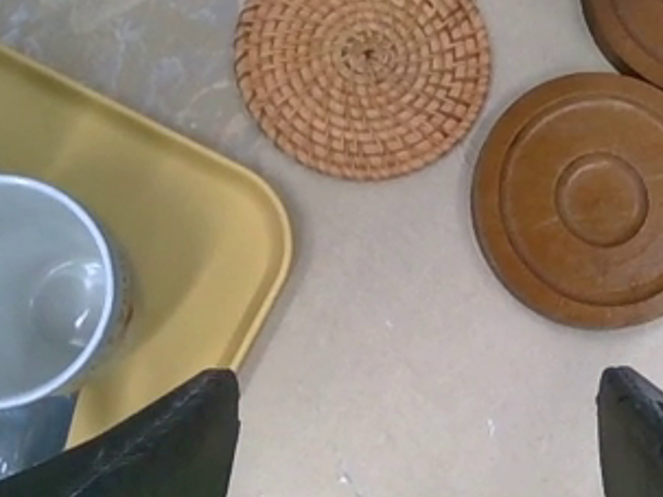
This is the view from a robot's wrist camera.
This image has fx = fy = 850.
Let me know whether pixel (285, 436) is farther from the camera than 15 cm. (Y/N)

Y

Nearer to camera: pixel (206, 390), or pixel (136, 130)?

pixel (206, 390)

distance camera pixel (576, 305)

about 33.6 cm

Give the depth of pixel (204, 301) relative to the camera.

about 34.8 cm

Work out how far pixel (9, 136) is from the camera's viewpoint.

about 36.1 cm

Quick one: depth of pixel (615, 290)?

about 33.9 cm

